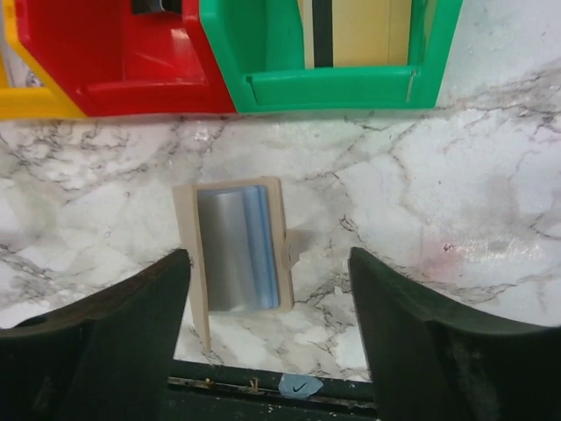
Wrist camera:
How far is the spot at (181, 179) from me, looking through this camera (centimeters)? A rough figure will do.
Roughly 28 centimeters from the viewpoint.
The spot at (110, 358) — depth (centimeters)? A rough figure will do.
Roughly 8 centimeters from the viewpoint.
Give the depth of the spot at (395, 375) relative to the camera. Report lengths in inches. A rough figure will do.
The depth is 4 inches.
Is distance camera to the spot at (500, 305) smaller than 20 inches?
Yes
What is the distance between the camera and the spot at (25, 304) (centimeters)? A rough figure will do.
The depth is 35 centimeters.
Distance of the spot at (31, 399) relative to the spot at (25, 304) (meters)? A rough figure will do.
About 0.37 meters apart.
